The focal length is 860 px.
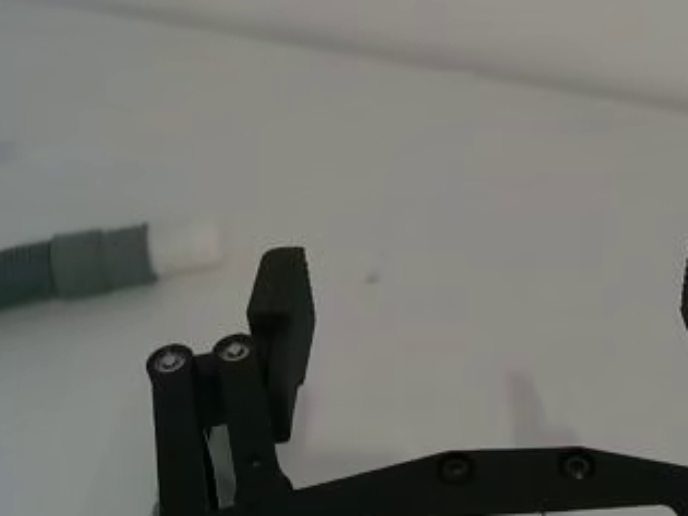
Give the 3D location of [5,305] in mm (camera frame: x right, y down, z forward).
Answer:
(-151, 20, 416)

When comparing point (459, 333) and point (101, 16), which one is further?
point (101, 16)

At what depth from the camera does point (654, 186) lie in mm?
452

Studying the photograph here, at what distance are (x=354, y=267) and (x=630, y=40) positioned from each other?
0.241m

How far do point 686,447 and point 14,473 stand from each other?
26.2 centimetres

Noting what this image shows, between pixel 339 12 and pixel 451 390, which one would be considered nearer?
pixel 451 390

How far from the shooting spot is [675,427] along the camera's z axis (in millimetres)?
351

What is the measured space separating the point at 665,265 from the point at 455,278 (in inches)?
4.16

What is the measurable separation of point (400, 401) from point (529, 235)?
0.391ft

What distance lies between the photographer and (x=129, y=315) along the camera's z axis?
0.408 m

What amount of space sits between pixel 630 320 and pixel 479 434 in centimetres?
9.6

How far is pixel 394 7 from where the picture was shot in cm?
55.9

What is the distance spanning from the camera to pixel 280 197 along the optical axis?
1.511 ft

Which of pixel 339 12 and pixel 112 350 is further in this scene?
pixel 339 12

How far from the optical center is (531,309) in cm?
39.7

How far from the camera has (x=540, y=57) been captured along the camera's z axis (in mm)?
544

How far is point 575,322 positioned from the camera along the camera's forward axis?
391 millimetres

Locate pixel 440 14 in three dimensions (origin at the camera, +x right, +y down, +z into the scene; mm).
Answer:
(63, -160, 550)

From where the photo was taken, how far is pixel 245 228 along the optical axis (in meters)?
0.446

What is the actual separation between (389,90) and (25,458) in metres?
0.291

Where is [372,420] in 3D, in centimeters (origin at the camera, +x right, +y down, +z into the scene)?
(1.2, 6.6, 35.7)
